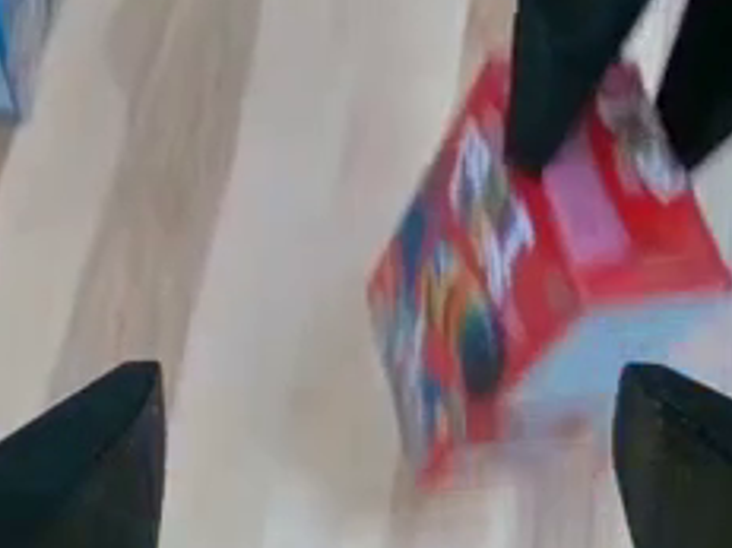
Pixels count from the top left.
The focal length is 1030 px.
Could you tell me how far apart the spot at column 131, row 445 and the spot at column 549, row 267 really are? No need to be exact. 162mm
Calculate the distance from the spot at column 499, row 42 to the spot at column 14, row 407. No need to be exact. 266mm
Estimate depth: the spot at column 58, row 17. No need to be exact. 444mm
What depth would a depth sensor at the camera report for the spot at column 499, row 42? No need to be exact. 474mm
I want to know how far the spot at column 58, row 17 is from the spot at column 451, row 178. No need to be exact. 246mm
